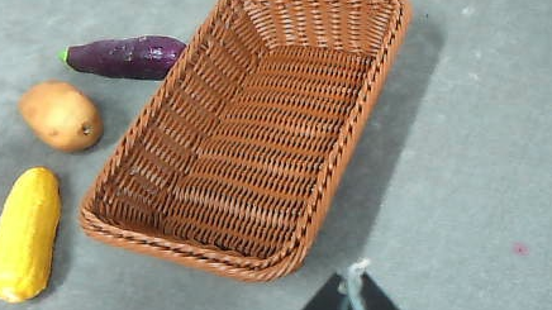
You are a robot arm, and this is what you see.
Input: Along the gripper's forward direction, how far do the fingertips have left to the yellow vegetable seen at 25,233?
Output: 0.308 metres
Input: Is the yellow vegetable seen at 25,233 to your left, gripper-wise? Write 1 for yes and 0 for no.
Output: 1
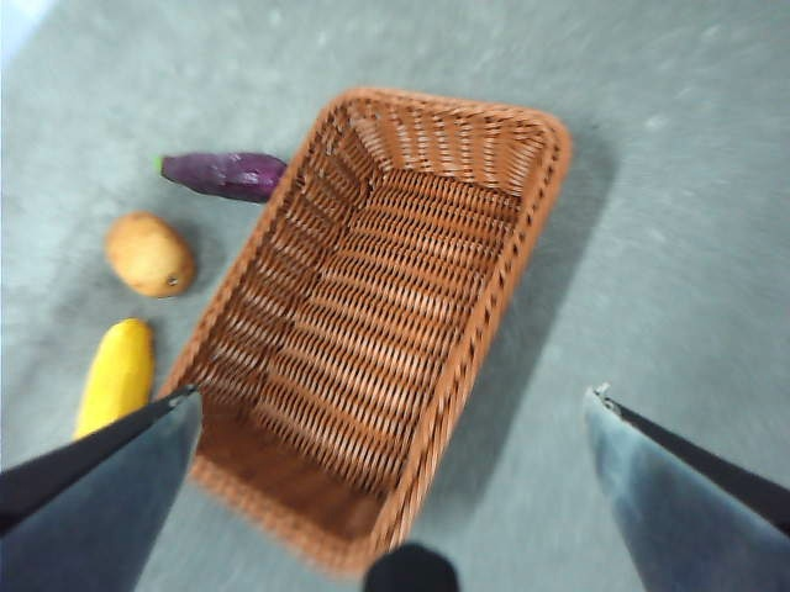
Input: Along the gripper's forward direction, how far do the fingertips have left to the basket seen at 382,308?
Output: 0.248 metres
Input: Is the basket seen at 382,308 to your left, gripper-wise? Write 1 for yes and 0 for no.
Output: 1
